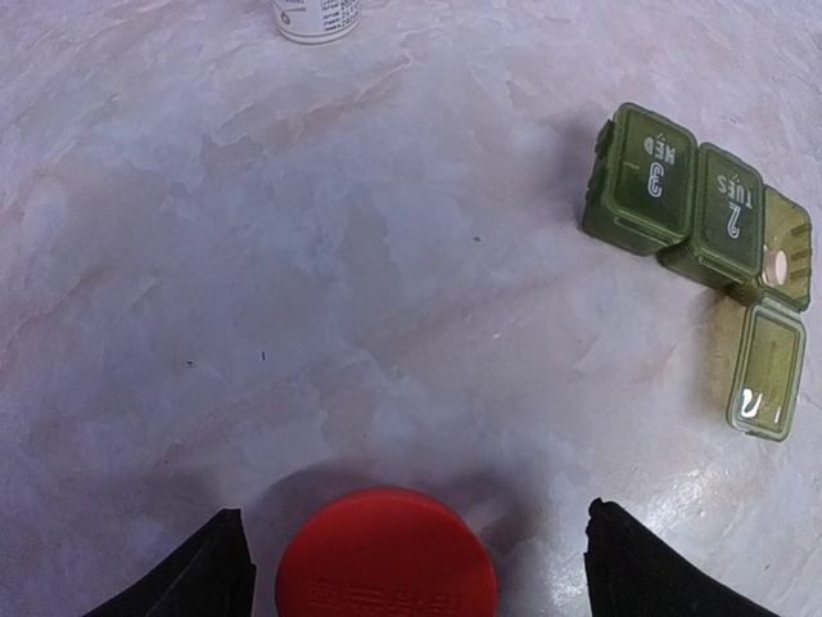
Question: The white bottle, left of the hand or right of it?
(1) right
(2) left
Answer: 2

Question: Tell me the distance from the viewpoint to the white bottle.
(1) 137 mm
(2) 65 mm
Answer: 1

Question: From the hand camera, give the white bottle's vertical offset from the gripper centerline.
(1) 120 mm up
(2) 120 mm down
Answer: 1

